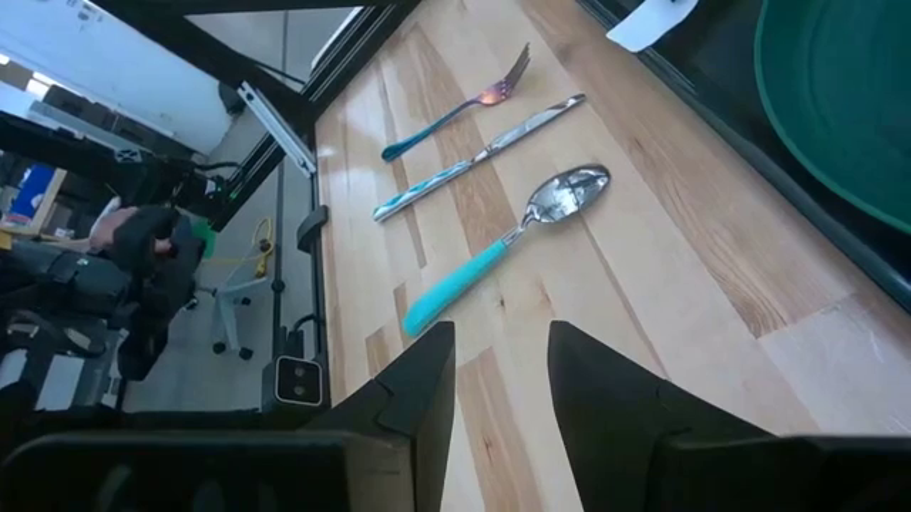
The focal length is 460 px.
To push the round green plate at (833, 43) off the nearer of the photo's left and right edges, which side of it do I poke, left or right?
Left.
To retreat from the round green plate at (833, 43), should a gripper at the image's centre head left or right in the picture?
Left.
